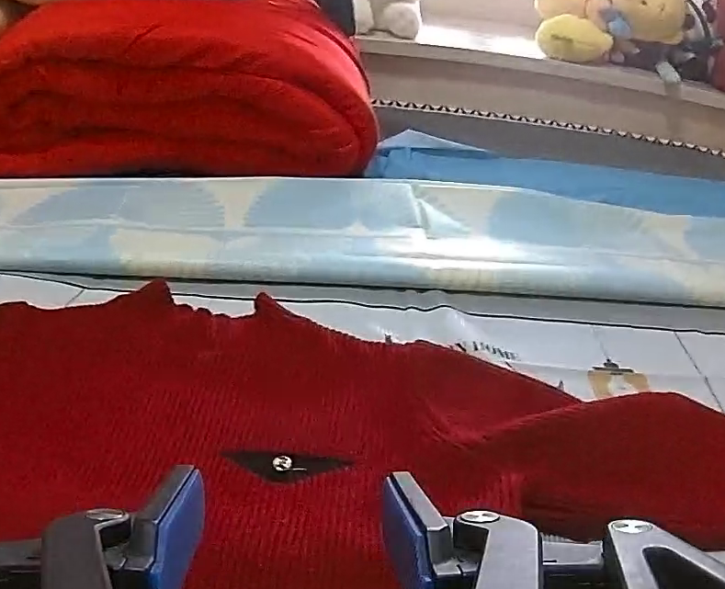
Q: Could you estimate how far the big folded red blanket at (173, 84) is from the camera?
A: 84.1cm
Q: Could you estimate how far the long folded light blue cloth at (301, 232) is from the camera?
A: 79.5cm
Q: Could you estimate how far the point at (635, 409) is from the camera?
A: 47.7cm
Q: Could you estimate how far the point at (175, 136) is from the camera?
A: 89.5cm
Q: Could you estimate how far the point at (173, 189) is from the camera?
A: 86.9cm
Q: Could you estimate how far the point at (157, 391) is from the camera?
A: 50.4cm
